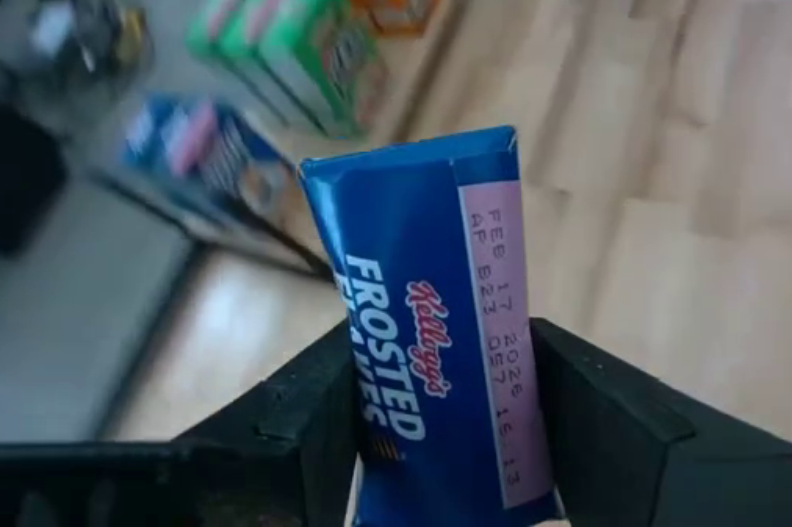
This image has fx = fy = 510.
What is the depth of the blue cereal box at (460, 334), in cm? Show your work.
Actual size ≈ 3.0 cm
Endpoints: (352, 351), (525, 324)
Apparent size = √((525 - 352)² + (351 - 324)²) = 175 px
Distance from the camera = focal length · actual size / apparent size = 510 · 3.0 / 175 = 8.7 cm
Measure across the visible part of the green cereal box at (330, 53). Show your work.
Actual size ≈ 8.6 cm
Endpoints: (282, 84), (367, 31)
Apparent size = √((367 - 282)² + (84 - 31)²) = 100 px
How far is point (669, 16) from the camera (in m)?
0.447
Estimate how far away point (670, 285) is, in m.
0.353
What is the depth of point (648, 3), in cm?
46.1
